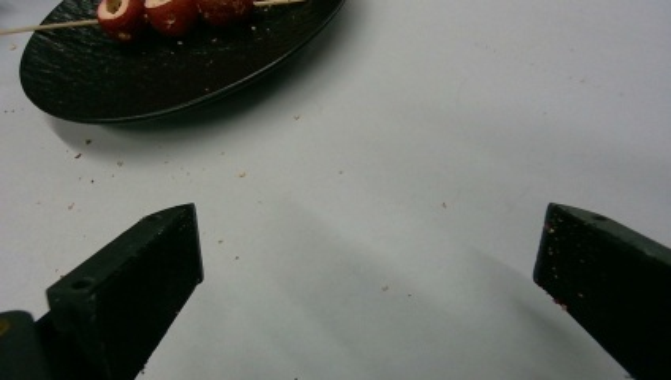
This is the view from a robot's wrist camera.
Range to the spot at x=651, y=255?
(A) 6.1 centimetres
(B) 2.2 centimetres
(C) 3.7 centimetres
A
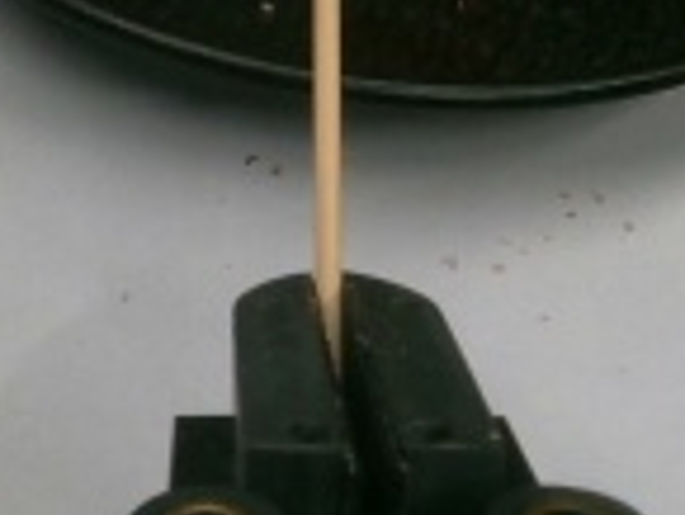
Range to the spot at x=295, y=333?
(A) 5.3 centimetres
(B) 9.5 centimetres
B
